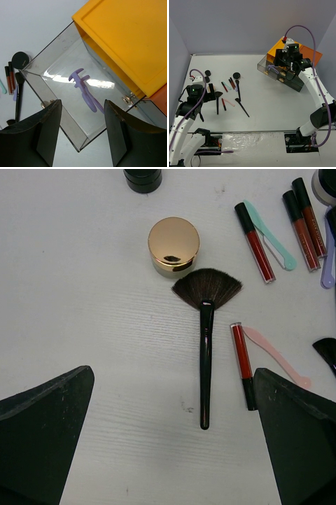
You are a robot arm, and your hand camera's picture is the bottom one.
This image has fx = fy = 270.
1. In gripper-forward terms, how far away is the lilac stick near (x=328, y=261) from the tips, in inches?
8.1 in.
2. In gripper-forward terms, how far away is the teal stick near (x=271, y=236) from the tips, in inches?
9.2 in.
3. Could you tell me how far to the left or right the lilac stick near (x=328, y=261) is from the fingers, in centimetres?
18.1 cm right.
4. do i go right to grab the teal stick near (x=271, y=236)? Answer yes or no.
Yes.
